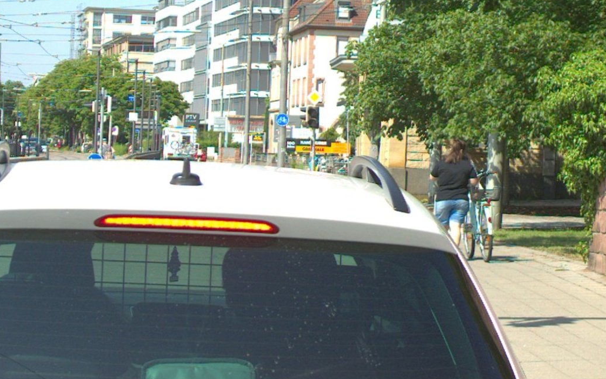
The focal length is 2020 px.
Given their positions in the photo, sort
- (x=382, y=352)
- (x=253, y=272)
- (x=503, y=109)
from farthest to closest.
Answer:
(x=503, y=109) > (x=253, y=272) > (x=382, y=352)

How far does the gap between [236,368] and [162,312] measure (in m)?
0.24

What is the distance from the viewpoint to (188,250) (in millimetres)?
3950

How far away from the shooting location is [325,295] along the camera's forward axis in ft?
12.4

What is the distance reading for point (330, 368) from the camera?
3.89 meters

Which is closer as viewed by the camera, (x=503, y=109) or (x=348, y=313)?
(x=348, y=313)

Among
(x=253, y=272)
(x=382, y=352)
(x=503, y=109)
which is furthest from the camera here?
(x=503, y=109)

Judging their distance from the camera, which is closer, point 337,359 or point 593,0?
point 337,359

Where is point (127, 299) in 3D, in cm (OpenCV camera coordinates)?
(-34, 21, 392)

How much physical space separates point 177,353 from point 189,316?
0.44 ft

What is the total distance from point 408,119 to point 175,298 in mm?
55324

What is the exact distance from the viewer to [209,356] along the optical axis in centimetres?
373

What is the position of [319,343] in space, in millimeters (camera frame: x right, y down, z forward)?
(30, 290, 3821)

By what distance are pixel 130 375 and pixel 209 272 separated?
14.0 inches

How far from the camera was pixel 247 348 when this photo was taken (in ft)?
11.7

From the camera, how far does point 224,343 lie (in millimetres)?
3792

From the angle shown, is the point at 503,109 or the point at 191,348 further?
the point at 503,109

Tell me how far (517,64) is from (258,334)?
36.9 m

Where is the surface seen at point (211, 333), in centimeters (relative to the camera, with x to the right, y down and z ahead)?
(-17, 27, 374)

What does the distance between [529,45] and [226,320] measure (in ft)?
116

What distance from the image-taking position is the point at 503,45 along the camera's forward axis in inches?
1538

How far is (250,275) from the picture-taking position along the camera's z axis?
3927 millimetres

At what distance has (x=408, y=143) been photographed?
2322 inches
